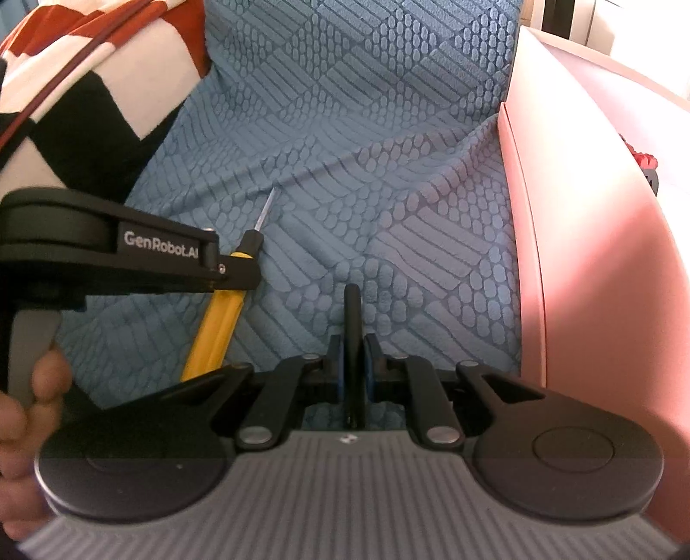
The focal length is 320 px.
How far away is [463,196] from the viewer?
22.5cm

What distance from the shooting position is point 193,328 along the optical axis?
188 millimetres

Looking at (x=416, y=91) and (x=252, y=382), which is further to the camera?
(x=416, y=91)

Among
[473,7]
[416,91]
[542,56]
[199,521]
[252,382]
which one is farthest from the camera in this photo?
[416,91]

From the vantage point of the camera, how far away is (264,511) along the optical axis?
3.7cm

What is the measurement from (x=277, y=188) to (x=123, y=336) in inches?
6.57

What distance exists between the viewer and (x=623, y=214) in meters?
0.081

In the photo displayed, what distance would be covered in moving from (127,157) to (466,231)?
32.4 centimetres

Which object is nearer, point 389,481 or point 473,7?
point 389,481

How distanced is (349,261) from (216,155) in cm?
18.0

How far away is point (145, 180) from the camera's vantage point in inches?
10.60

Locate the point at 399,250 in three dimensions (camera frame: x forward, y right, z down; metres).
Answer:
(0.207, 0.032, -0.012)

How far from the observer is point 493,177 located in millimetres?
236

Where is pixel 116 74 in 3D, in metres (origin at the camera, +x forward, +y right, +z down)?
(0.208, -0.232, -0.193)

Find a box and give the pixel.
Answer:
[582, 257]

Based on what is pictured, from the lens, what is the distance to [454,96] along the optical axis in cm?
27.7

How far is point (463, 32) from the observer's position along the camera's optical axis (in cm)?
22.5

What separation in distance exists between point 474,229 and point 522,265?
0.139 ft
